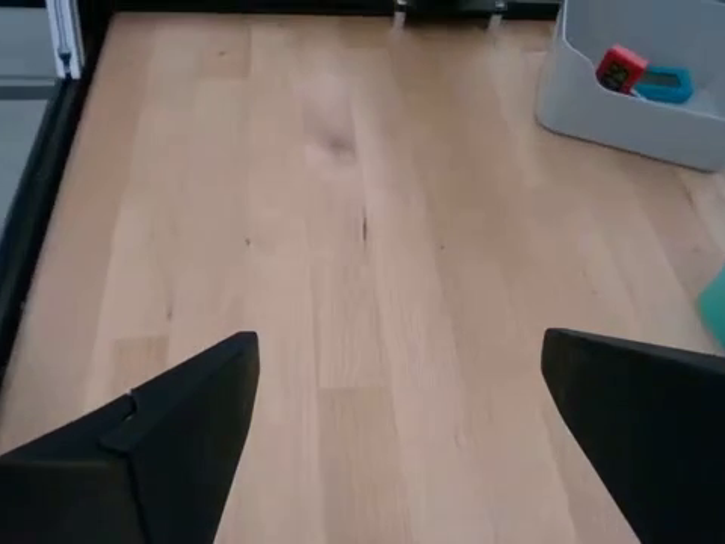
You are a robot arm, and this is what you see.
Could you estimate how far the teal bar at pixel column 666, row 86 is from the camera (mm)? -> roughly 481 millimetres
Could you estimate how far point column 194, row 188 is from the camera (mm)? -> roughly 385 millimetres
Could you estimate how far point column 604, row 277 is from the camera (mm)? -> roughly 372 millimetres
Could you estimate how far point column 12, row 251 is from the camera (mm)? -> roughly 340 millimetres
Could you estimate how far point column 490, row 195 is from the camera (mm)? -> roughly 406 millimetres
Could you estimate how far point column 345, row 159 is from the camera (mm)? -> roughly 414 millimetres
